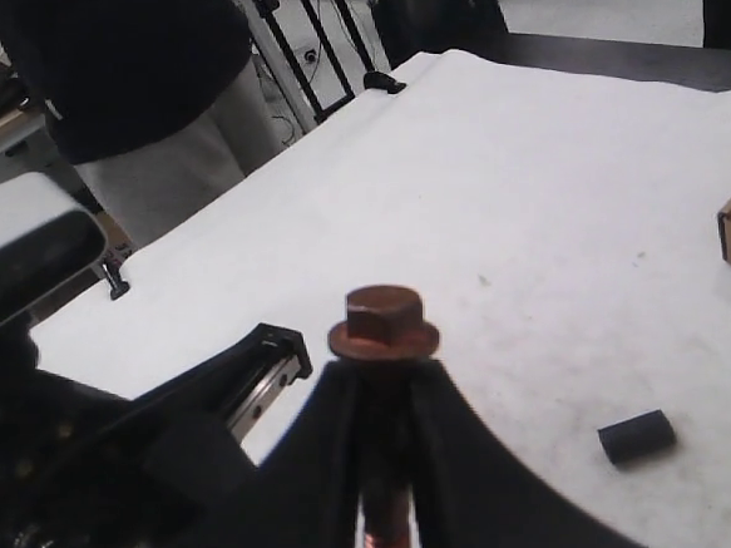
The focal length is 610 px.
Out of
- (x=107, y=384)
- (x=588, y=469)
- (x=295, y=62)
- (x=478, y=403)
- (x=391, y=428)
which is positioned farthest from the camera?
(x=295, y=62)

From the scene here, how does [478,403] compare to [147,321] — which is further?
[147,321]

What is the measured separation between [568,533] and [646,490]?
27.7 centimetres

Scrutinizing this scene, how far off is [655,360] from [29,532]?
316 mm

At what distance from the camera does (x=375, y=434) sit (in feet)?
0.364

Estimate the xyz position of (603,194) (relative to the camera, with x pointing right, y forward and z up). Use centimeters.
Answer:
(18.4, 46.8, 6.1)

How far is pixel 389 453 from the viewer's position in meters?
0.112

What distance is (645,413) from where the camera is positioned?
0.333 metres

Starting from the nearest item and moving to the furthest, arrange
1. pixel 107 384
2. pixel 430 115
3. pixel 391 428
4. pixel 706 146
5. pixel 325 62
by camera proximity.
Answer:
1. pixel 391 428
2. pixel 706 146
3. pixel 107 384
4. pixel 430 115
5. pixel 325 62

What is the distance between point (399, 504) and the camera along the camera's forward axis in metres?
0.116

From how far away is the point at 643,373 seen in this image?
1.148ft

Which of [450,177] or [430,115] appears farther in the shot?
[430,115]

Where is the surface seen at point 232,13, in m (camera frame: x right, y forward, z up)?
(-0.192, 0.880, 0.378)

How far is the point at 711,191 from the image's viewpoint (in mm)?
428

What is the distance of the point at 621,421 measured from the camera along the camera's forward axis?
33.5 cm

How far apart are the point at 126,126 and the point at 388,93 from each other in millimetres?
354

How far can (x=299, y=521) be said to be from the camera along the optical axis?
0.070m

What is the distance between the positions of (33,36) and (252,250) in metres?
0.414

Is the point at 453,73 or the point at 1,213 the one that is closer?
the point at 1,213

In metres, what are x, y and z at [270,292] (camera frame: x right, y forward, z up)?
(-0.084, 0.548, -0.016)

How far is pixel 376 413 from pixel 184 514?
81 mm

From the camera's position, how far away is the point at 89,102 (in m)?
0.795

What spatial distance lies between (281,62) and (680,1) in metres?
1.354
